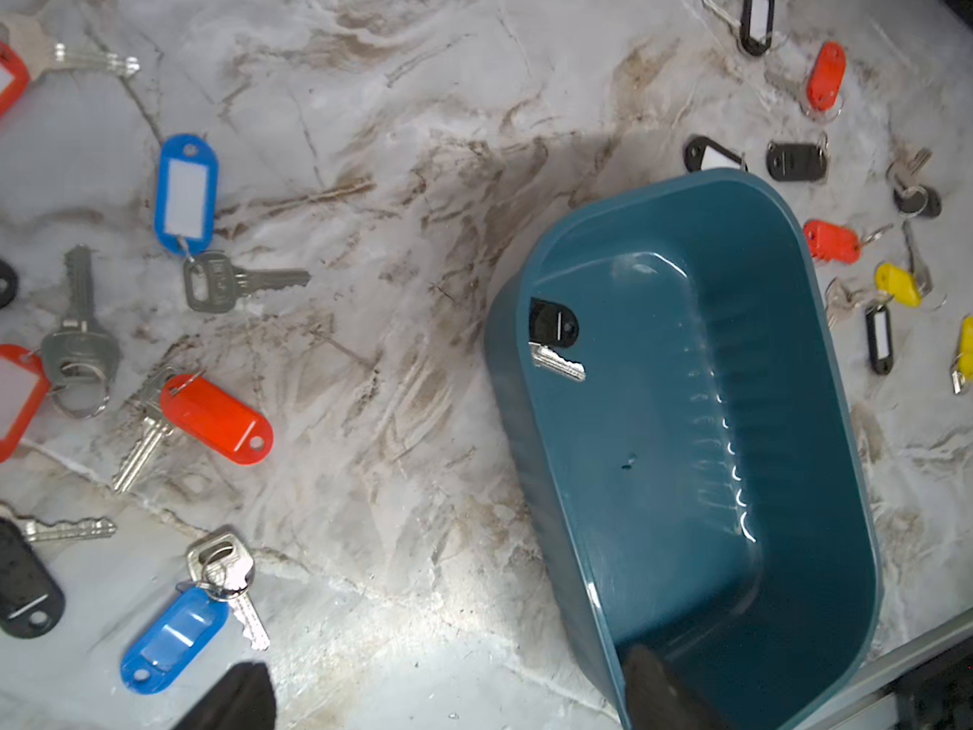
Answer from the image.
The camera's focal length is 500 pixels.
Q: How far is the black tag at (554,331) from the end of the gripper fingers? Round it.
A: about 20 centimeters
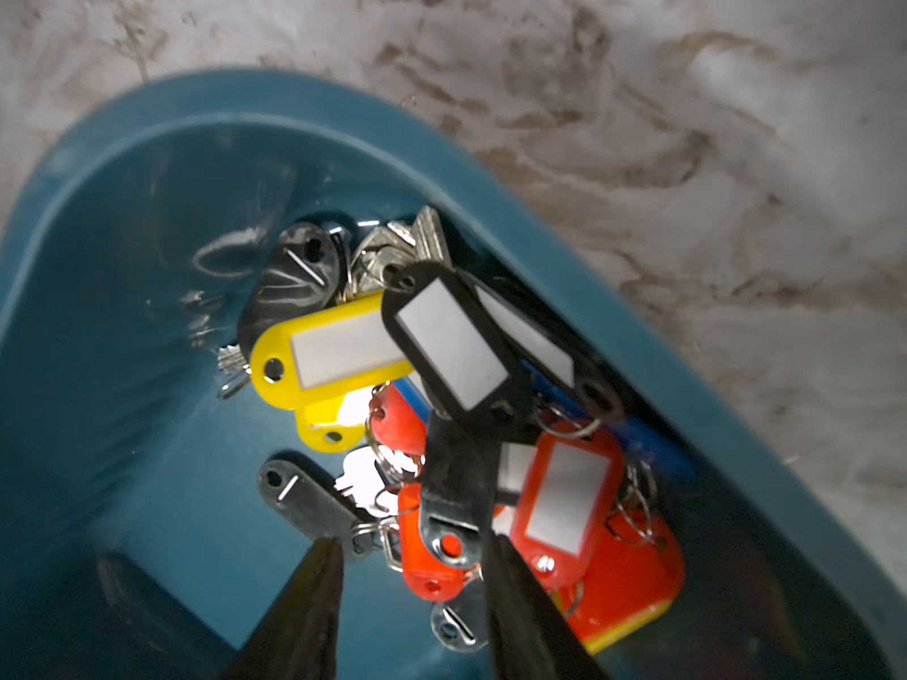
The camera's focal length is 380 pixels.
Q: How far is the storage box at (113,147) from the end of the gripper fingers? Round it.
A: about 10 centimeters
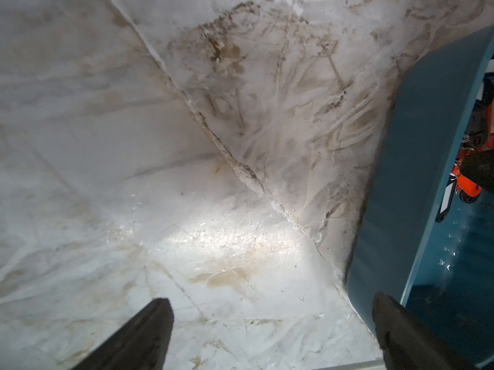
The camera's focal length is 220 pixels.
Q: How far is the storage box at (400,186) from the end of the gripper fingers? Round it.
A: about 11 centimeters
